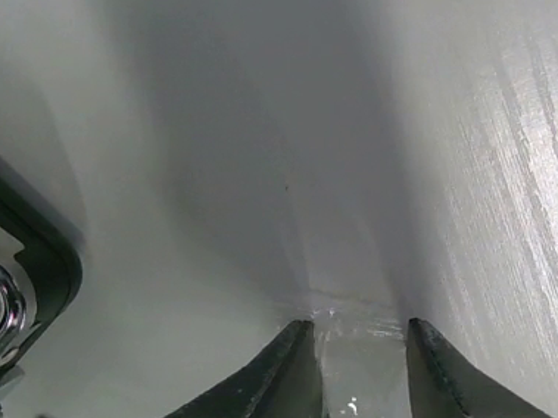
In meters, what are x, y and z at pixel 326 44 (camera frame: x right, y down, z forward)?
(0.011, -0.038, 0.138)

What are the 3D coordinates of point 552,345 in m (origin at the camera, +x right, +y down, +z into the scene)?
(0.070, 0.034, 0.136)

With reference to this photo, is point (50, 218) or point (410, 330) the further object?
point (50, 218)

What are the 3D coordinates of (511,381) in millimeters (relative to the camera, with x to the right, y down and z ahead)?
(61, 45, 141)

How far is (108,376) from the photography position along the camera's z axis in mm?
167

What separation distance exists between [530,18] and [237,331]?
0.105m

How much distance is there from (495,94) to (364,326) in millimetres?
66

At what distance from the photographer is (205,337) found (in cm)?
15.8

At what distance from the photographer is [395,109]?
0.136 m

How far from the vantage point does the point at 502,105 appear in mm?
130

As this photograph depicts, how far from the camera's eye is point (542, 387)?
0.139 m

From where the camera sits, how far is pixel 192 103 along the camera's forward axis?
0.148m

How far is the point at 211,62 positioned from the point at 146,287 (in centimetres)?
6.1

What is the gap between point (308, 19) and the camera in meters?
0.138

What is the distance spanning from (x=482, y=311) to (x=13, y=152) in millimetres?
127

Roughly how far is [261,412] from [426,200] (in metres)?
0.073

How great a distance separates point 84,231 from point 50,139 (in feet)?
0.081

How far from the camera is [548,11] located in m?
0.125

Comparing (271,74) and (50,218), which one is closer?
(271,74)

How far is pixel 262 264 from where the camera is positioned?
151mm

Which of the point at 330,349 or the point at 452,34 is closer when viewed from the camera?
the point at 452,34
